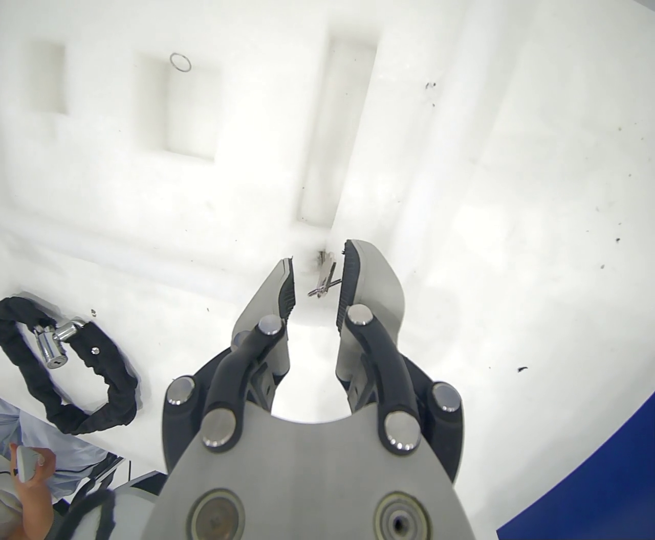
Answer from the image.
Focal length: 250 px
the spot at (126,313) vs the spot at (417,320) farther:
The spot at (126,313).
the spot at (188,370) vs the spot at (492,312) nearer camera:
The spot at (492,312).
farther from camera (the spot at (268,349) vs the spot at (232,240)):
The spot at (232,240).
